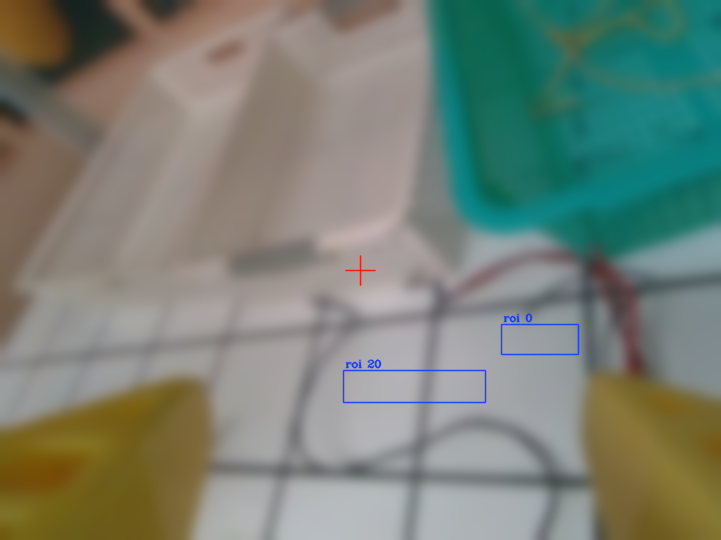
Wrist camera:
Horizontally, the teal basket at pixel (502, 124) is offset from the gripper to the right.
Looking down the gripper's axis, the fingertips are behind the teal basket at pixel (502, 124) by 27.9cm.
